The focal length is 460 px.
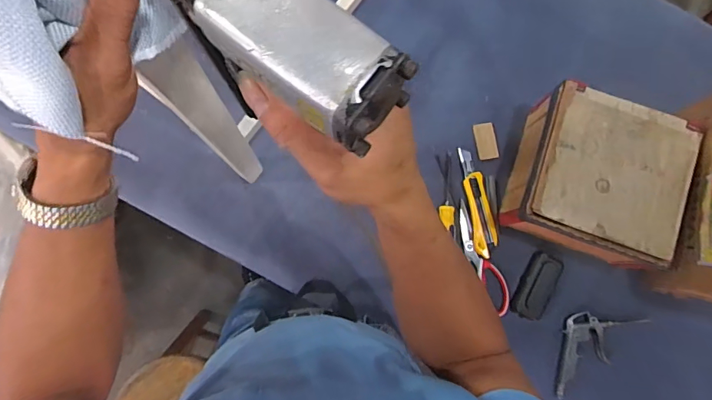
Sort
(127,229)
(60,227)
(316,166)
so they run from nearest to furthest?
(316,166), (60,227), (127,229)

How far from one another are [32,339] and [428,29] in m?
0.70

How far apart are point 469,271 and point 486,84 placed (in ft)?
1.68

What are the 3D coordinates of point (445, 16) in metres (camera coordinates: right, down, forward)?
(0.156, -0.321, 0.797)

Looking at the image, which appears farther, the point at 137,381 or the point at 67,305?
the point at 137,381

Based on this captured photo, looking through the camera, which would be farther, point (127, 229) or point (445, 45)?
point (127, 229)

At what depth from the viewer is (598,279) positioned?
0.74 m

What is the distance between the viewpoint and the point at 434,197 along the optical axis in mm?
759

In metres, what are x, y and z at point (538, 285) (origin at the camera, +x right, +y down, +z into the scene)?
(0.295, 0.139, 0.731)

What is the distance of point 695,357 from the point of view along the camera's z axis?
70.1 cm

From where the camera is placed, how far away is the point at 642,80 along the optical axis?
29.41 inches

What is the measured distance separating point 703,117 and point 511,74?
29.4cm

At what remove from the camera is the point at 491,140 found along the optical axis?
2.504 ft

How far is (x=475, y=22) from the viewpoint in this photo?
31.78 inches

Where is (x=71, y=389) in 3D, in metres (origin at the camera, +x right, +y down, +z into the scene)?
(-0.215, 0.144, 0.353)

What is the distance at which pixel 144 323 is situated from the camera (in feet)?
4.91

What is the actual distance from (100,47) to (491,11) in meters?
0.72

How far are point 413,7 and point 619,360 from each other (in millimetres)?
677

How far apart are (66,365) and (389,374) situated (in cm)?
25.8

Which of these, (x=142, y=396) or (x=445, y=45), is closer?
(x=445, y=45)

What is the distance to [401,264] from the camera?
0.35 m

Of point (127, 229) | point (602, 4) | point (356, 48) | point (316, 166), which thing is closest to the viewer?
point (356, 48)

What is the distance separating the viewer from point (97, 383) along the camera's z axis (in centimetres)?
36.3
